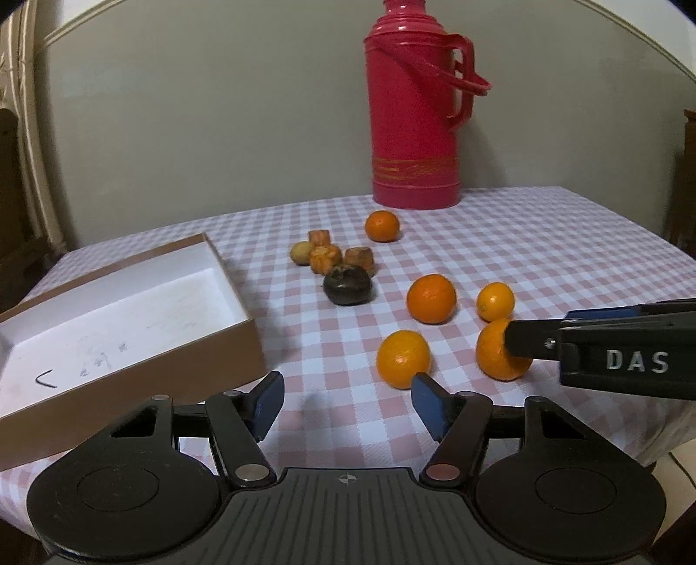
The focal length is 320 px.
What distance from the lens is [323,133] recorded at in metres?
0.55

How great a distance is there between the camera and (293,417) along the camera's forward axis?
7.14 inches

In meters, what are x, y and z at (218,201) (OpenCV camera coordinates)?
(-0.251, -0.192, 0.587)

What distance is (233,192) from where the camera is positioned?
22.92 inches

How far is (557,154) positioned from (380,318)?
2.239 feet

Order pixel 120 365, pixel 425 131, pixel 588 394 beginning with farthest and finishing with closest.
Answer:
pixel 425 131, pixel 120 365, pixel 588 394

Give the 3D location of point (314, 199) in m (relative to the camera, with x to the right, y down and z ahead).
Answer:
(-0.061, -0.193, 0.609)

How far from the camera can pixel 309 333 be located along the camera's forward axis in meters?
0.25

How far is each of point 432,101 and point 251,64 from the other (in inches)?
13.15

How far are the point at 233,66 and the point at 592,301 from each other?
0.65 m

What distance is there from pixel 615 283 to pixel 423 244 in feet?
0.78

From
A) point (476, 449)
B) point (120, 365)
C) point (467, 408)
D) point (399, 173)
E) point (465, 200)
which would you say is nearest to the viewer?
point (476, 449)

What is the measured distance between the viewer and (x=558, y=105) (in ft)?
1.75

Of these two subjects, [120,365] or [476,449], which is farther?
[120,365]

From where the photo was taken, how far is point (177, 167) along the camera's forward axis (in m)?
0.54

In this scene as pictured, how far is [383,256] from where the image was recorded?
359mm

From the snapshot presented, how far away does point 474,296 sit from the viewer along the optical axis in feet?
0.90

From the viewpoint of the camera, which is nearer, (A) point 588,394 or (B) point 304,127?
(A) point 588,394

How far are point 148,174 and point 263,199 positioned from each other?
0.26m

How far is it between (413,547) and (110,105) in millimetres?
769

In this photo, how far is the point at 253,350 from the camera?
0.20 metres

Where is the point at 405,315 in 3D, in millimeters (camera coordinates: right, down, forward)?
(48, 13, 260)

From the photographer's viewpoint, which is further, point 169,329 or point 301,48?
point 301,48
